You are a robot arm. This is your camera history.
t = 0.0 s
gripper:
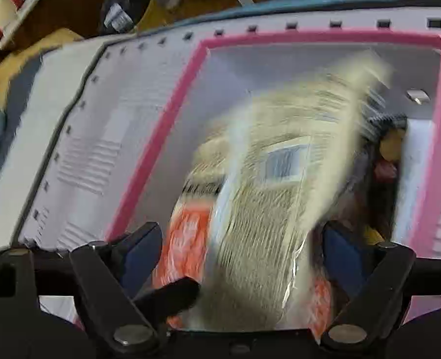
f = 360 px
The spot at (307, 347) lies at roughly 2.2 inches from the camera.
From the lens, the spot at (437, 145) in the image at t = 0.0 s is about 6.1 inches away.
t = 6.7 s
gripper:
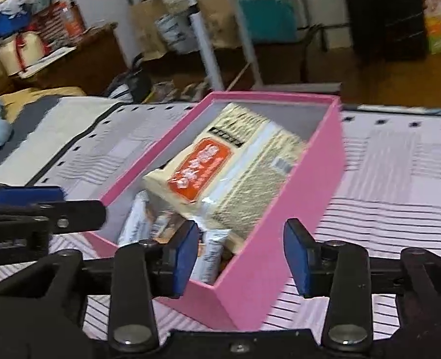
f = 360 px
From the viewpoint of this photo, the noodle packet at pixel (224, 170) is 15.0 inches away.
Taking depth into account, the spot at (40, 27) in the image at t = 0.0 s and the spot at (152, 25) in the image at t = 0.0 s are 13.8 inches apart.
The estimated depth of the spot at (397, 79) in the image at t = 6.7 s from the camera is 54.1 inches.
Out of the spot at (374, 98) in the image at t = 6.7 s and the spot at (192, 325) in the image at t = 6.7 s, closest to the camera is the spot at (192, 325) in the image at t = 6.7 s.
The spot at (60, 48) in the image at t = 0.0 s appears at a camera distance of 30.3 inches.
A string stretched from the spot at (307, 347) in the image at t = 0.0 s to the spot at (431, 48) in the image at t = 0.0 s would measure 7.7 inches.
